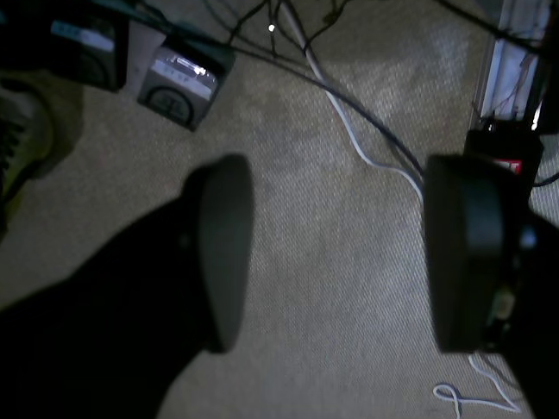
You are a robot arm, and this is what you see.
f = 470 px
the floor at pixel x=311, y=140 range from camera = 65.5 centimetres.
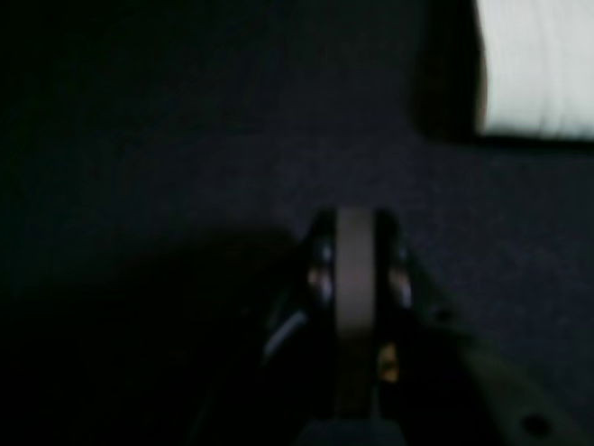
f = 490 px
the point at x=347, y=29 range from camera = 14.4 centimetres.
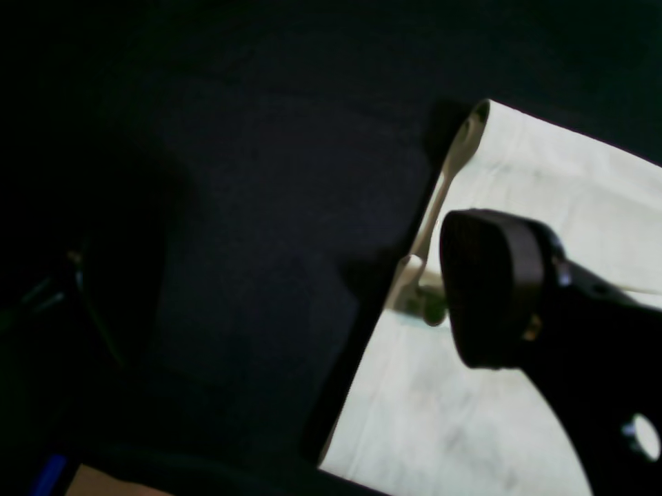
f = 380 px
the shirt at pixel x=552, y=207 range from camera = 22.6 centimetres.
